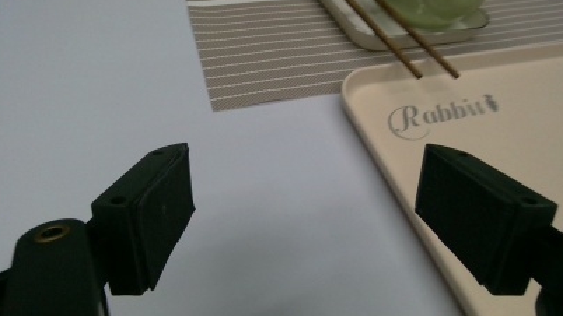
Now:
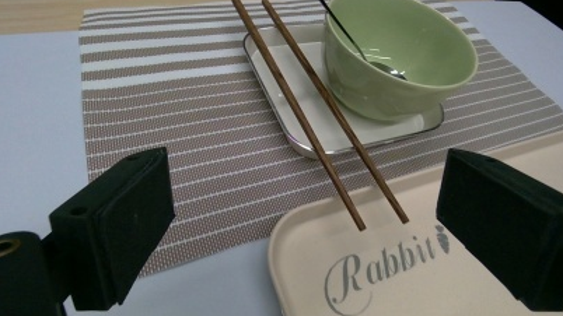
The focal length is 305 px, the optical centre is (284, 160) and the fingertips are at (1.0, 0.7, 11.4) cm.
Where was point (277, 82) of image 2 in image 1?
out of view
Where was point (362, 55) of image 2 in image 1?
out of view
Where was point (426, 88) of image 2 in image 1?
out of view
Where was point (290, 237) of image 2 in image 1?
[357, 91]
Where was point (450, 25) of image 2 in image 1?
out of view
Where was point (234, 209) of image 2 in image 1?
[311, 75]
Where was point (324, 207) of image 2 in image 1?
[384, 73]
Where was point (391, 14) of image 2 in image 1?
out of view
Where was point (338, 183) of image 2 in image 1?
[396, 50]
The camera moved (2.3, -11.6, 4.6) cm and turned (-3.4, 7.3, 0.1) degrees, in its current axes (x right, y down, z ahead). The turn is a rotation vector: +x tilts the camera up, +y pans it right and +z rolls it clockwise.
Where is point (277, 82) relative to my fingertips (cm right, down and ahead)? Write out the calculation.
Match in image 1: out of view, so can't triangulate
Depth ≈ 24.4 cm
Right of the camera = (x - centre x) * depth / focal length = (277 - 284) * 24.4 / 305 = -0.6 cm
Down from the camera = (y - centre y) * depth / focal length = (82 - 160) * 24.4 / 305 = -6.2 cm
Offset = (right, down, depth) - fingertips = (-0.6, -6.2, 24.4) - (1.0, 0.7, 11.4) = (-1.6, -6.9, 13.0) cm
Is that point where the fingertips would close? no
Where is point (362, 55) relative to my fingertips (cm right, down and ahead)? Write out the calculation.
Match in image 1: out of view, so can't triangulate
Depth ≈ 28.9 cm
Right of the camera ≈ 7.4 cm
Down from the camera ≈ -10.1 cm
Offset = (right, down, depth) - fingertips = (7.4, -10.1, 28.9) - (1.0, 0.7, 11.4) = (6.4, -10.8, 17.5) cm
Is that point where the fingertips would close? no
